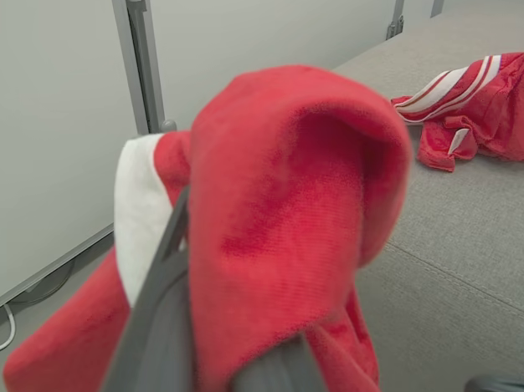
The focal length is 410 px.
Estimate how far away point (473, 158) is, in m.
0.460
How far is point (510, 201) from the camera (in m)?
0.407
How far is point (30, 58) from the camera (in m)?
0.603
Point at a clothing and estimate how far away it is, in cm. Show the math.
Location: (498, 106)
Edges: (487, 57), (494, 156)
Span in pixels = sqrt((494 - 487)^2 + (156 - 57)^2) = 99 px
Real span: about 10.6 cm
Depth = focal length * real span / span in pixels = 410 * 10.6 / 99 = 43.9 cm
